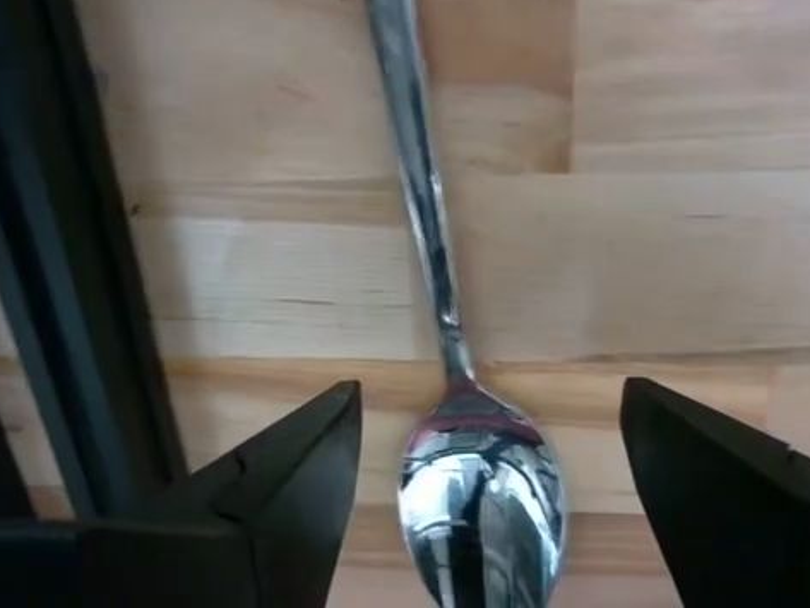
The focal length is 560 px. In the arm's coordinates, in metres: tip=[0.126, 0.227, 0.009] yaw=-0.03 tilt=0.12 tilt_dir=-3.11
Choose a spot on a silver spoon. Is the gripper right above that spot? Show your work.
Silver spoon: at (482, 502)
Where the gripper would land: (498, 351)
Error right in the picture ≈ -0.002 m
Error up in the picture ≈ -0.028 m
Picture right, in the arm's axes = (cos(yaw), sin(yaw)) = (cos(-0.03), sin(-0.03)) = (1.000, -0.030)
Picture up, in the arm's axes = (-sin(yaw), cos(yaw)) = (0.030, 1.000)
Move = error right × picture right + error up × picture up = -0.002 × (1.000, -0.030) + (-0.028) × (0.030, 1.000) = (-0.003, -0.028) m
Target = tip + move = (0.126, 0.227) + (-0.003, -0.028) = (0.123, 0.199) m
Distance to move = √((-0.003)² + (-0.028)²) = 0.028 m
Lined up (within 0.02 m)? 0.028 ≥ 0.02, so no
